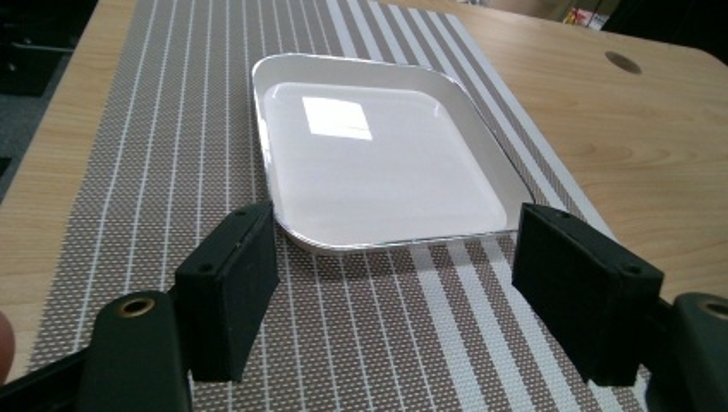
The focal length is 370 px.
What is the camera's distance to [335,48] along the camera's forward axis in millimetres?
297

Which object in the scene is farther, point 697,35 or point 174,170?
point 697,35

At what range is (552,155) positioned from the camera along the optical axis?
0.285m

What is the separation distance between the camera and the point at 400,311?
0.558 ft

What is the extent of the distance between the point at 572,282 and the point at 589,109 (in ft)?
1.126

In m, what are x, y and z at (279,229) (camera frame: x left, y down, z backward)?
(0.041, 0.011, -0.181)

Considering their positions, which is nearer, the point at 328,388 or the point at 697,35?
the point at 328,388

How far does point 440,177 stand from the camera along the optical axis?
0.765 feet

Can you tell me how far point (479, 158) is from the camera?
25.3 centimetres

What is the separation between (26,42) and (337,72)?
130.7cm

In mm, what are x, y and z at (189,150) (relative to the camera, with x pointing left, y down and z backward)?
(92, -30, -196)

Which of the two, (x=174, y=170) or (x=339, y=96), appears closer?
(x=174, y=170)

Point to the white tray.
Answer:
[378,155]

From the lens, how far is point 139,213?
16.6 centimetres

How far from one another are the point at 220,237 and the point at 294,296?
0.090 meters

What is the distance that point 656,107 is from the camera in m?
0.399

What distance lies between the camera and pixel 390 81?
0.909 feet

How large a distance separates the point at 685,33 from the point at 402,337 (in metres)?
1.541
